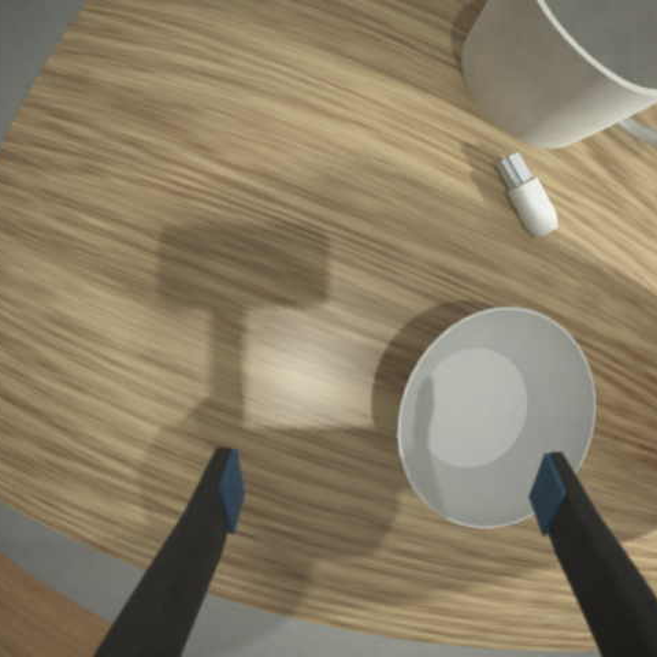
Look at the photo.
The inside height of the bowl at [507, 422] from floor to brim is 3.1 centimetres.
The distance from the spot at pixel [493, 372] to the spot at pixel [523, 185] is 9.0 centimetres.
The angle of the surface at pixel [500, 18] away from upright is 2 deg.
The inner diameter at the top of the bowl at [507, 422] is 8.8 centimetres.
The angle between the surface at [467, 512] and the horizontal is 66 deg.
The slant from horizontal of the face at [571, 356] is 68 deg.
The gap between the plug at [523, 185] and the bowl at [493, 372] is 5.3 centimetres.
